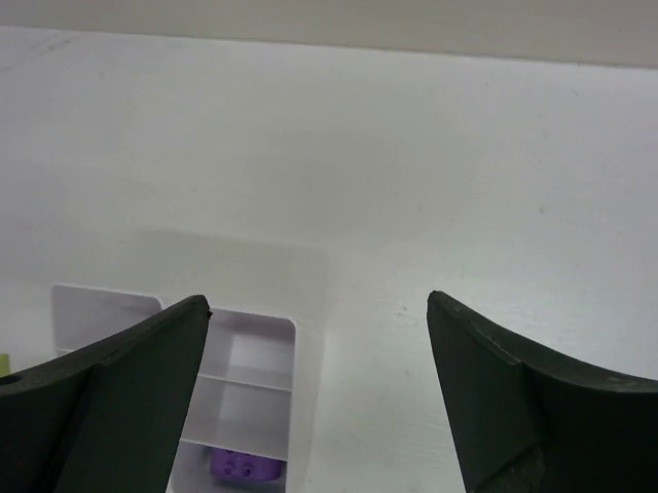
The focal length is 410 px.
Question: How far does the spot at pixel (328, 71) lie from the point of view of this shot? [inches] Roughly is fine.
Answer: approximately 18 inches

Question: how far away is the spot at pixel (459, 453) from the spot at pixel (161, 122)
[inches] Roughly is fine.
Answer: approximately 19 inches

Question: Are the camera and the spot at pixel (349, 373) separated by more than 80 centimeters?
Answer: no

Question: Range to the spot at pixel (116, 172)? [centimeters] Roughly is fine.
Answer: approximately 47 centimeters

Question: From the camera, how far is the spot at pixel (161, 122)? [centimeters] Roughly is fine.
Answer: approximately 48 centimeters

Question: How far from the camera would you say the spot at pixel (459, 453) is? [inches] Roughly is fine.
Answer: approximately 4 inches

